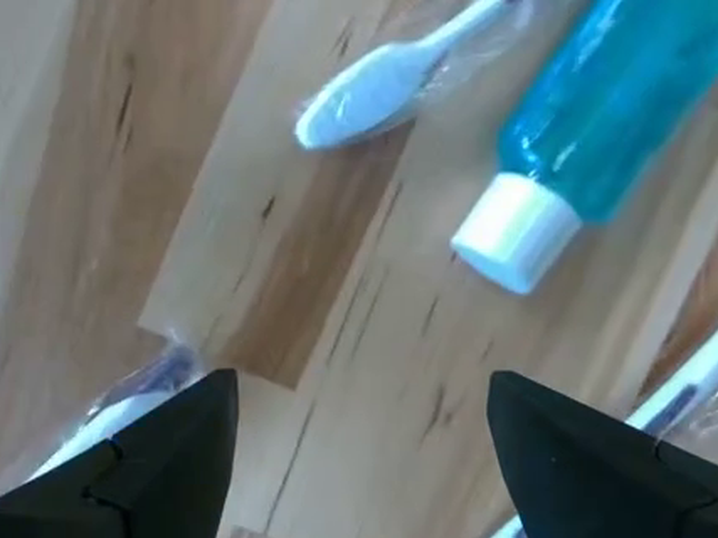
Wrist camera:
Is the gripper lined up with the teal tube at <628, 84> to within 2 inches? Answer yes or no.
no

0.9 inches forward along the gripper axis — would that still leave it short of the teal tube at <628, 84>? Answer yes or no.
yes

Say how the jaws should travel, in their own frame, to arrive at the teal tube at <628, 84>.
right 2.4 inches, then up 2.4 inches, then forward 1.4 inches

